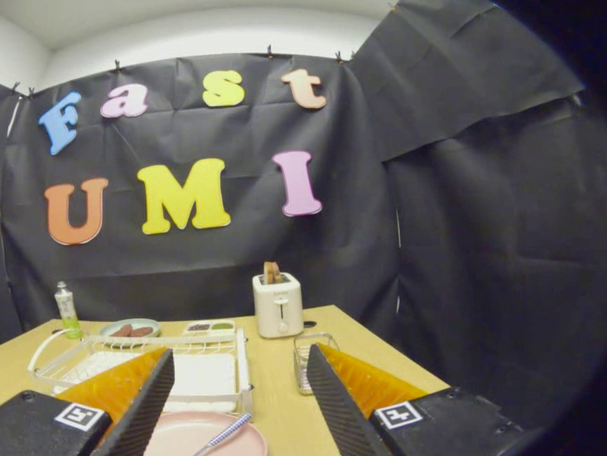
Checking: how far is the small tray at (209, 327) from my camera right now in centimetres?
69.6 cm

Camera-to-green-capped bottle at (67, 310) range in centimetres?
51.6 cm

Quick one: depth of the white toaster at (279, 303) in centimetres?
63.0 cm

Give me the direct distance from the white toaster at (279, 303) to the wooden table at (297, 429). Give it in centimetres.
38.3 cm

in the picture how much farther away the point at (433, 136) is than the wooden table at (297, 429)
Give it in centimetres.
54.7 cm

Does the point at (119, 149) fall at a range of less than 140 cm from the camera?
yes

